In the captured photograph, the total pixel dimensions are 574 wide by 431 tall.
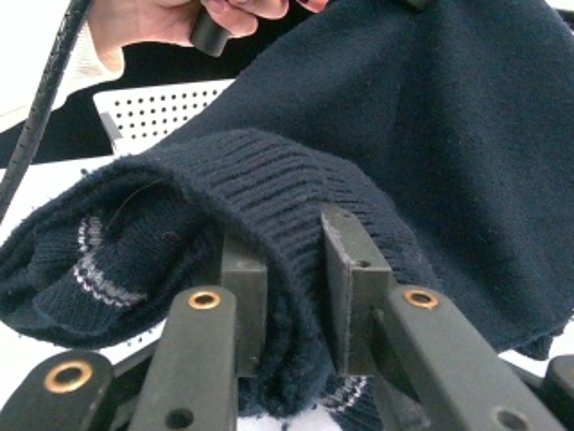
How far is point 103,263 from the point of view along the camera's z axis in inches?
4.34

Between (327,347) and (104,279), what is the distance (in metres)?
0.066

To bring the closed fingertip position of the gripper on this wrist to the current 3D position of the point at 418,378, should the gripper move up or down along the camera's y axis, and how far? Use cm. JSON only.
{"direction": "down", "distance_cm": 1.9}

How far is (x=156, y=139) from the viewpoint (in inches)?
20.43

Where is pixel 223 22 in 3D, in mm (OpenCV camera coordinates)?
(-42, -125, 249)

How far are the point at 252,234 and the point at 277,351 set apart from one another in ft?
0.087

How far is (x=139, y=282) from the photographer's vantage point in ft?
0.367

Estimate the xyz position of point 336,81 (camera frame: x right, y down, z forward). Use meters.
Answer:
(0.022, -0.060, 0.178)

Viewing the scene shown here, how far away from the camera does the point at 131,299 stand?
11.3 cm

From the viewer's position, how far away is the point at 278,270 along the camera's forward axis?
8.7 centimetres

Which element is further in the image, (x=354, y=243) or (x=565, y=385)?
(x=354, y=243)

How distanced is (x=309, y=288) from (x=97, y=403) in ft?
0.165

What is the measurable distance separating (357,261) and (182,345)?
0.039m

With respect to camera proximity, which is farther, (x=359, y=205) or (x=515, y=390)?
(x=359, y=205)

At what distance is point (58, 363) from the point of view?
57 millimetres

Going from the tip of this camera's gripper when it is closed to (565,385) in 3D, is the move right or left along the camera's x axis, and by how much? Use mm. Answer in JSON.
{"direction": "right", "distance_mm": 42}

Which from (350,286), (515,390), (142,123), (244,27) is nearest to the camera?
(515,390)

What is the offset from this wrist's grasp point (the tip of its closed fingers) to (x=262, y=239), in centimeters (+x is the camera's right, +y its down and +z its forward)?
(-0.4, -0.1, -2.5)

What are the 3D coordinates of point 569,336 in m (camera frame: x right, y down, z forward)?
(0.229, 0.099, 0.338)

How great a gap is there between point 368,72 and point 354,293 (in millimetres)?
134

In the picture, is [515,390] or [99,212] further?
[99,212]

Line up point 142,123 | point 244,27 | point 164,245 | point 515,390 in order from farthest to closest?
point 142,123 > point 244,27 > point 164,245 > point 515,390

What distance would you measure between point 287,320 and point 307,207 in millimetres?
32

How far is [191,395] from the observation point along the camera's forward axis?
5.1cm

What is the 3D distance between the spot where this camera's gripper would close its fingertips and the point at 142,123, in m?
0.455

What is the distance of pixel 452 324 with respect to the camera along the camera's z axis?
68 mm

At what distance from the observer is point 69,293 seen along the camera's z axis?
108 millimetres
